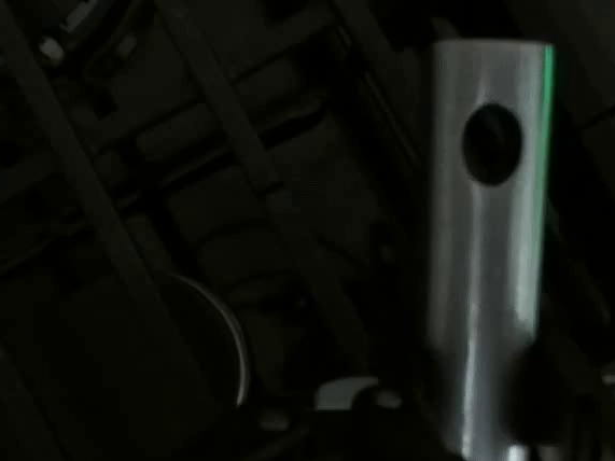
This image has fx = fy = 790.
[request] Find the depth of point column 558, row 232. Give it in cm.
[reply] 28.5
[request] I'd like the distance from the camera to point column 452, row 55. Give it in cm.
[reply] 14.6
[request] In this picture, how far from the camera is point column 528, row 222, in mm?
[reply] 151
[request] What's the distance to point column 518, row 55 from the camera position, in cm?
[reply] 14.4
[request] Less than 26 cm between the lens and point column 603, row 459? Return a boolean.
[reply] true
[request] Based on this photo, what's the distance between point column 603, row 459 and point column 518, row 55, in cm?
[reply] 7.2
